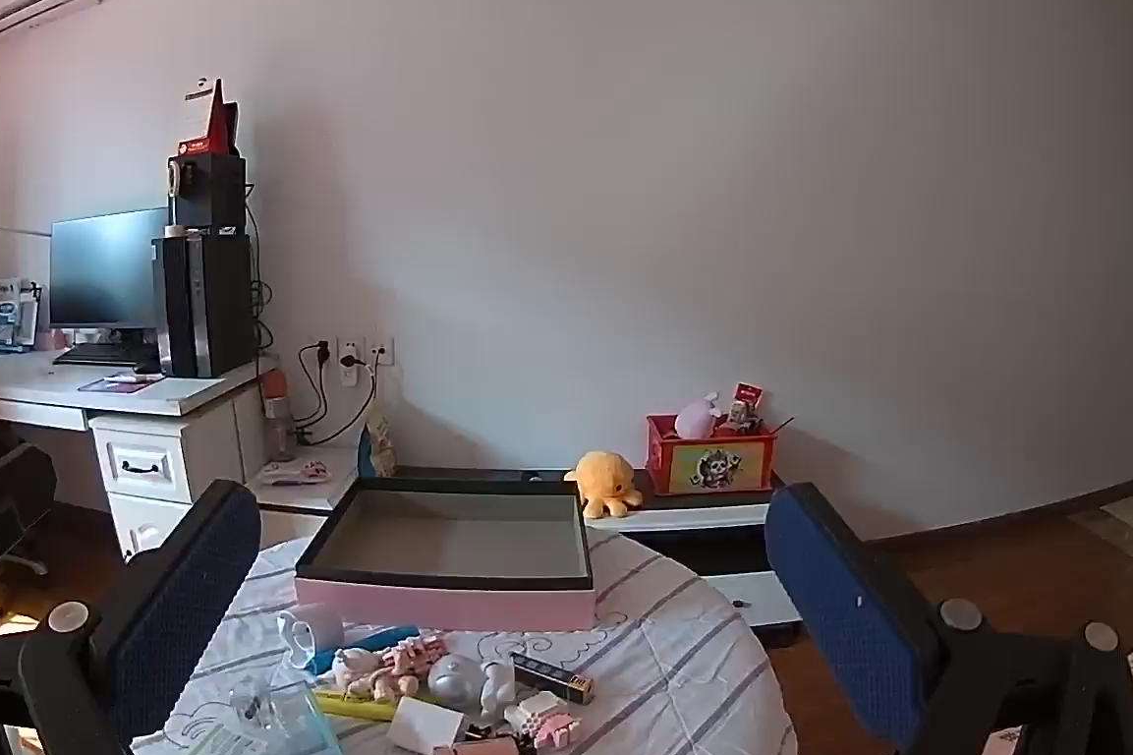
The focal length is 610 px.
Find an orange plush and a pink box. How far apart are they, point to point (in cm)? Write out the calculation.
Orange plush: at (604, 479), depth ≈ 139.2 cm
Pink box: at (429, 554), depth ≈ 62.8 cm
Difference across the image ≈ 33.8 cm
Depth difference = 139.2 − 62.8 = 76.4 cm
Straight-line distance = √(difference across the image² + depth difference²) = √(33.8² + 76.4²) = 83.5 cm
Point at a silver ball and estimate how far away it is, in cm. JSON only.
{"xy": [457, 674], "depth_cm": 38.4}
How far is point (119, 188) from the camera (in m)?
1.683
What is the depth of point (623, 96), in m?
1.579
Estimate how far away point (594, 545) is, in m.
0.652
